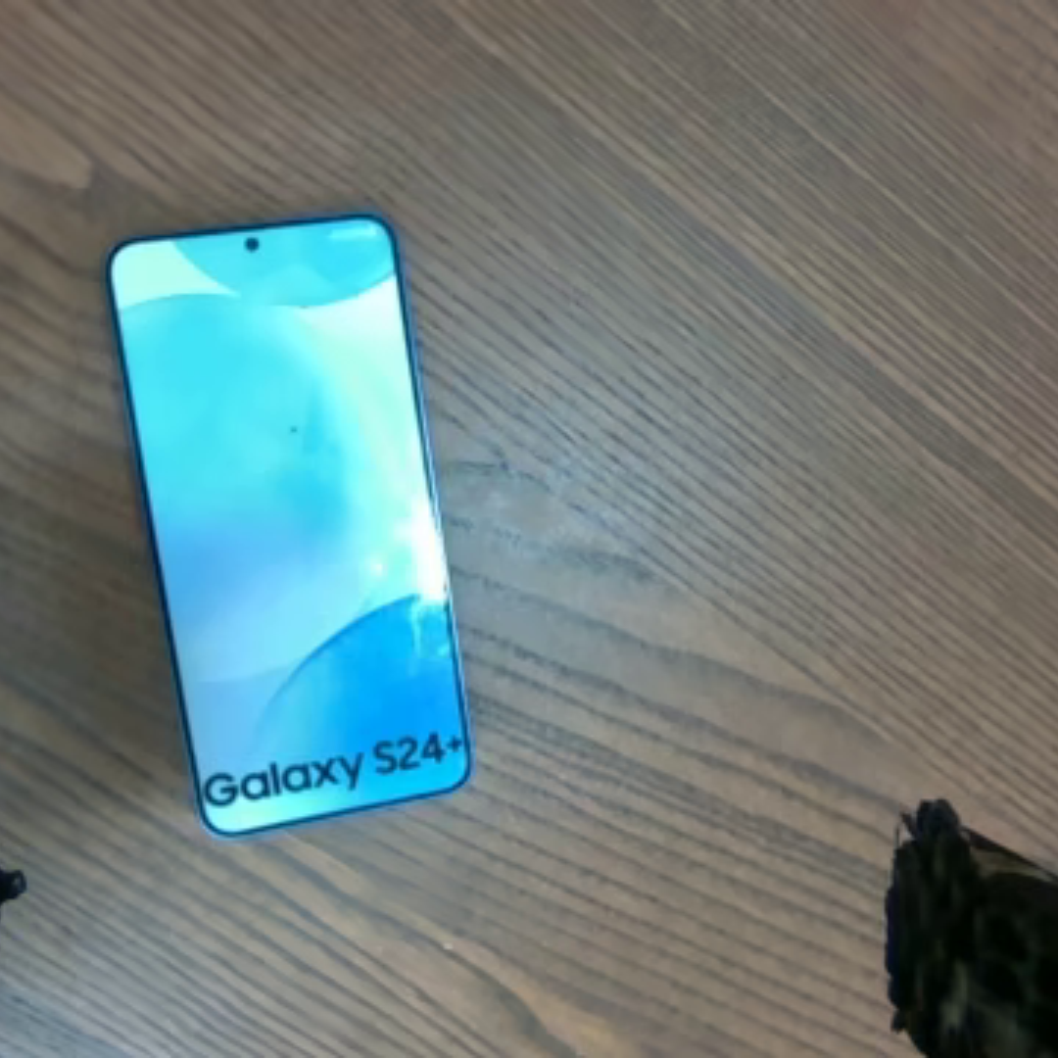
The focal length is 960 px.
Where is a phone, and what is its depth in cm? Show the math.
Location: (260, 310)
Endpoints: (248, 228), (337, 815)
Size in pixels = sqrt((337 - 248)^2 + (815 - 228)^2) = 594 px
Actual size: about 15.6 cm
Depth = focal length * actual size / size in pixels = 960 * 15.6 / 594 = 25.2 cm
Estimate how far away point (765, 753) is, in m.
0.293
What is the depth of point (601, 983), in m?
0.286
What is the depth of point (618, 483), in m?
0.278
